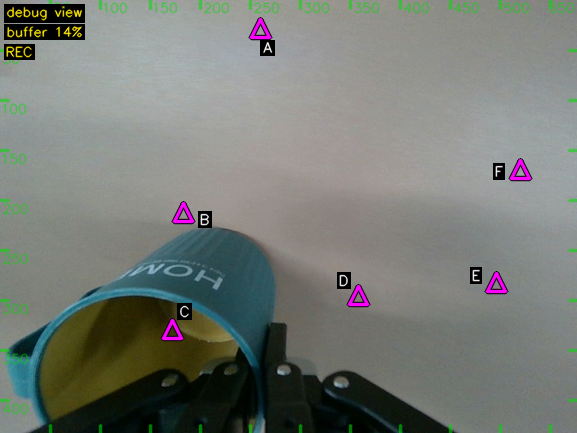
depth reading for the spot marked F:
18.7 centimeters
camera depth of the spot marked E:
20.1 centimeters
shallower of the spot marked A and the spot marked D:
the spot marked A
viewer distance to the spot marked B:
20.4 centimeters
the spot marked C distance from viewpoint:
20.6 centimeters
